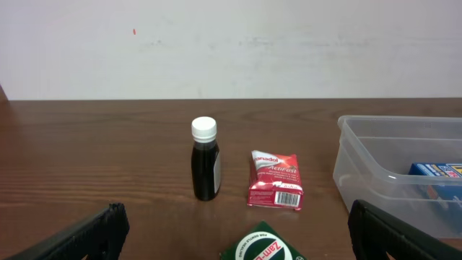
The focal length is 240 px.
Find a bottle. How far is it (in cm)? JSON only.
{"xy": [206, 151], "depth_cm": 28.3}
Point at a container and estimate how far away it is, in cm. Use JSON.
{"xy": [385, 141], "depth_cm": 30.8}
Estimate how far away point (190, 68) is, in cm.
57.3
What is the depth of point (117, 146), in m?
0.437
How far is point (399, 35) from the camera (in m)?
0.543
